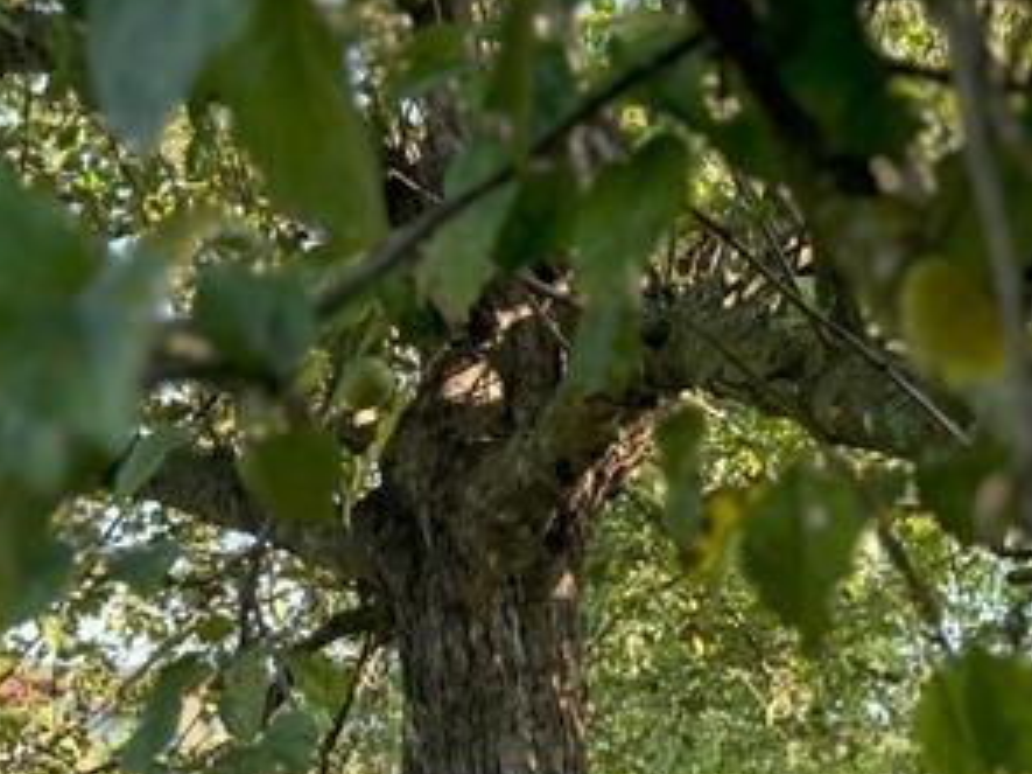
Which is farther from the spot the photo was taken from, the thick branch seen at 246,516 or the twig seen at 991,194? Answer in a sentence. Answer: The thick branch is the more distant one.
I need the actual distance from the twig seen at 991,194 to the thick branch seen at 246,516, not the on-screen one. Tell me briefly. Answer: Best guess: 2.97 m.
